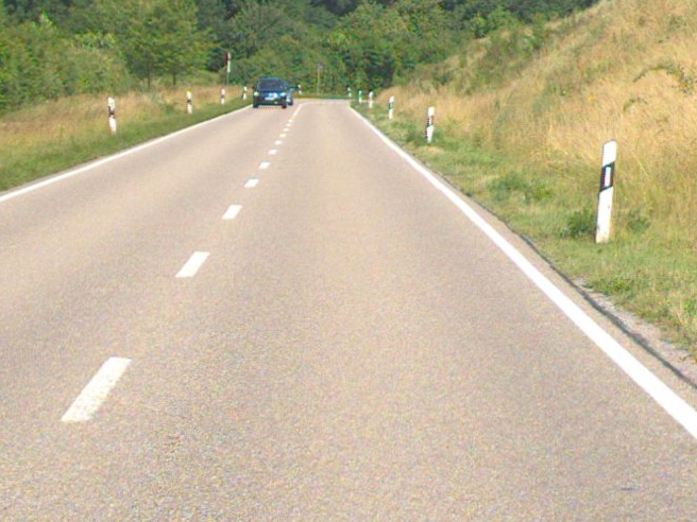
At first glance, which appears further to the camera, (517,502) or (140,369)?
(140,369)

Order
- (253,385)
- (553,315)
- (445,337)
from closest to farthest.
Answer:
(253,385)
(445,337)
(553,315)

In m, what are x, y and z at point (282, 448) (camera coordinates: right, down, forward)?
(-0.28, 0.77, 15.21)

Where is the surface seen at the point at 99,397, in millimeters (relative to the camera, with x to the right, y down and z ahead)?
(-1185, 647, 17460)

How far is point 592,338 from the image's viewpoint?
859 inches

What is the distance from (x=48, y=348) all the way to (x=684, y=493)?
745cm

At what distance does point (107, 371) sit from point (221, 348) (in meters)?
1.73

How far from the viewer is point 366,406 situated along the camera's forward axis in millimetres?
17092

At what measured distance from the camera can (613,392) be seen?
18.1m

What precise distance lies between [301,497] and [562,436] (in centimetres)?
268

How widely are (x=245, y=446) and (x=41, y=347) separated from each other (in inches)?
208

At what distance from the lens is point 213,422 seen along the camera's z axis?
16.3 m

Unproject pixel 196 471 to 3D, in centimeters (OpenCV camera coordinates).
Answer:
(-59, 81, 1414)

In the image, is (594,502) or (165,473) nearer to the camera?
(594,502)

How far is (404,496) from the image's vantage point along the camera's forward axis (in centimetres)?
1350

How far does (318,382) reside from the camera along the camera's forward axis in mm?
18466

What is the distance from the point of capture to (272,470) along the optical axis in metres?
14.3

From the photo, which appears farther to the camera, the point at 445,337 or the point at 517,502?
the point at 445,337

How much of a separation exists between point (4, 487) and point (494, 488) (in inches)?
72.7

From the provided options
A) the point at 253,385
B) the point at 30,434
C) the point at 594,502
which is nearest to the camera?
the point at 594,502

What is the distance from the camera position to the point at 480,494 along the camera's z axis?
1355 centimetres

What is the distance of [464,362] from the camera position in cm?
1989

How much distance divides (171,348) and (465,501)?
7.23 metres
